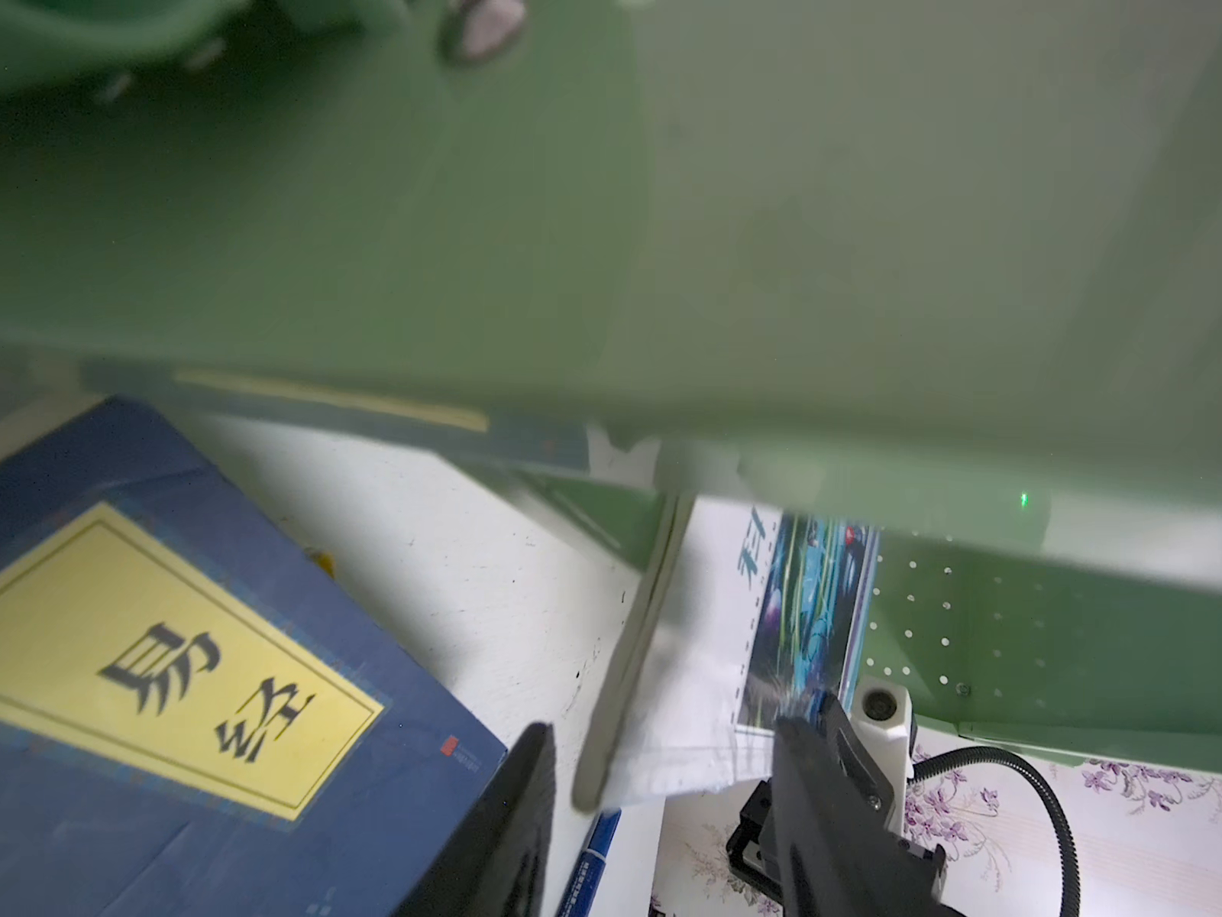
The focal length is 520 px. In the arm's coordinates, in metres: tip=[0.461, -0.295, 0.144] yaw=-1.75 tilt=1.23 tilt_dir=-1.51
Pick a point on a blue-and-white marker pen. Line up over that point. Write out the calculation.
Blue-and-white marker pen: at (585, 883)
Spot straight below the gripper: (640, 743)
Offset right in the image ~ 0.184 m (measured in the arm's xy plane; from this camera angle, the point appears left of the landing spot)
Offset up in the image ~ -0.301 m
Image right, in the arm's axes = (cos(yaw), sin(yaw)) = (cos(-1.75), sin(-1.75)) = (-0.178, -0.984)
Image up, in the arm's axes = (-sin(yaw), cos(yaw)) = (0.984, -0.178)
Move = offset right * image right + offset up * image up = 0.184 * (-0.178, -0.984) + (-0.301) * (0.984, -0.178) = (-0.329, -0.127) m
New position = tip + move = (0.461, -0.295) + (-0.329, -0.127) = (0.132, -0.422) m
Length of the move = sqrt((-0.329)**2 + (-0.127)**2) = 0.353 m
Lined up already (within 0.02 m)? 0.353 >= 0.02, so no
